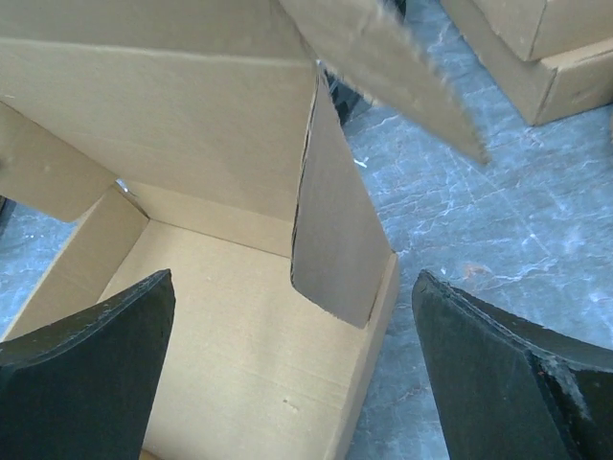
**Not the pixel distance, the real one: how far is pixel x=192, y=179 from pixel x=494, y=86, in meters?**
Roughly 0.307 m.

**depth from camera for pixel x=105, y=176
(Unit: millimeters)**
That's 339 mm.

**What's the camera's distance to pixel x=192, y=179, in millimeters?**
Maybe 264 mm.

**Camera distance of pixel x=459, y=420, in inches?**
Depth: 4.2 in.

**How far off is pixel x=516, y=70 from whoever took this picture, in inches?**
About 14.1 in from the camera.

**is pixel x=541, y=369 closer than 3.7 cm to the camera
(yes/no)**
No

